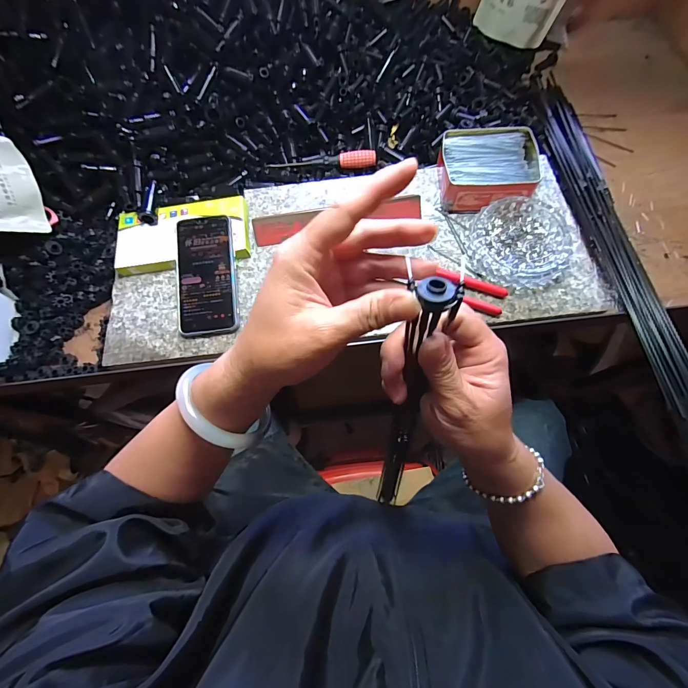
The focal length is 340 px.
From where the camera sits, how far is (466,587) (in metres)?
0.267

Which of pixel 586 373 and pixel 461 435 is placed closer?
pixel 461 435

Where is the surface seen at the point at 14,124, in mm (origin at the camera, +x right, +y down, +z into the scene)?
(-484, -323, 501)

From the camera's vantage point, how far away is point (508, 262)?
440 mm

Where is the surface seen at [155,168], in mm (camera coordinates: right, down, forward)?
(-273, -254, 493)

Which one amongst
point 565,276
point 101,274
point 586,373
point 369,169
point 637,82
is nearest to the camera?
point 565,276

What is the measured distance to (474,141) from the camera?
1.573 ft

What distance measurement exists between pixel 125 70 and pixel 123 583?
0.668 metres

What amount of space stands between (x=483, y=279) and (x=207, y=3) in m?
0.564

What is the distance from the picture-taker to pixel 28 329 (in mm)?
466

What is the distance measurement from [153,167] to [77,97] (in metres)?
0.161

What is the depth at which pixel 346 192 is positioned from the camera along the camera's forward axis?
52.1 cm

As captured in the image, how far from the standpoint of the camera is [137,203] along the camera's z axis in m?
0.480

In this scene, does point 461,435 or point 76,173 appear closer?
point 461,435

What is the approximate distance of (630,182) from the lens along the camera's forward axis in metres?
0.513

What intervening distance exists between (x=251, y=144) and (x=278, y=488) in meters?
0.533

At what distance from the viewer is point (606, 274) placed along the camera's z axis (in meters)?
0.459

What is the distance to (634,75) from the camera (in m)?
0.605

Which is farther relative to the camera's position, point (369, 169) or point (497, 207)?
point (369, 169)

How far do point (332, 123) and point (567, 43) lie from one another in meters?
0.494

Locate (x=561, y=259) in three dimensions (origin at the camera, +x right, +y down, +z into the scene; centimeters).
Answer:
(27.0, -10.5, 42.3)

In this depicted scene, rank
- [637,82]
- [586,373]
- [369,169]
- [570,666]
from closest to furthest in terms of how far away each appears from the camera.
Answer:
1. [570,666]
2. [369,169]
3. [637,82]
4. [586,373]

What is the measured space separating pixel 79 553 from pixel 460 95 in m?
0.691
